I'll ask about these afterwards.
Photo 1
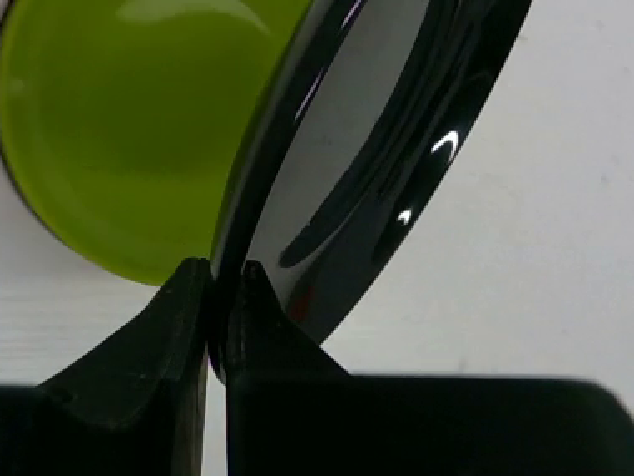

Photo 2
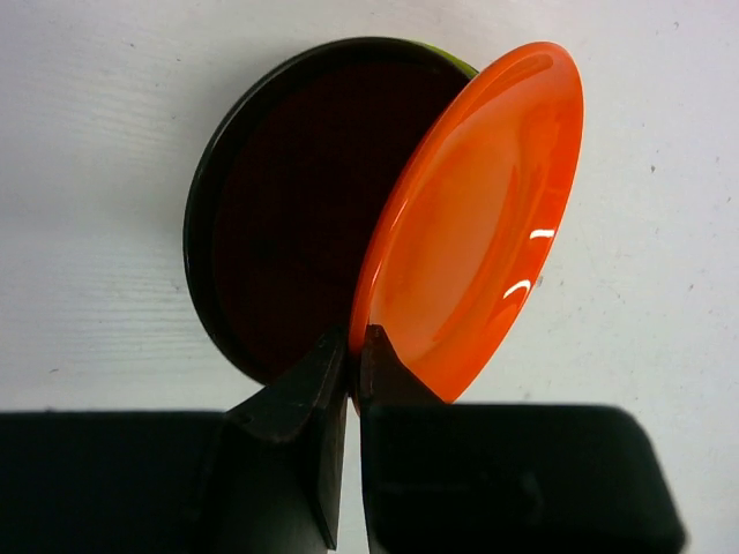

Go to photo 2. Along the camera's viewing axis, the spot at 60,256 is 187 millimetres out.
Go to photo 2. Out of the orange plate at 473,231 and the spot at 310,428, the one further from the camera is the orange plate at 473,231.
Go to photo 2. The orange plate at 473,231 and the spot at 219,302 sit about 114 millimetres from each other.
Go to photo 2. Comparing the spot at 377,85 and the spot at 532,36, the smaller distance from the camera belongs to the spot at 377,85.
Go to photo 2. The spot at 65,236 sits 185 millimetres from the camera.
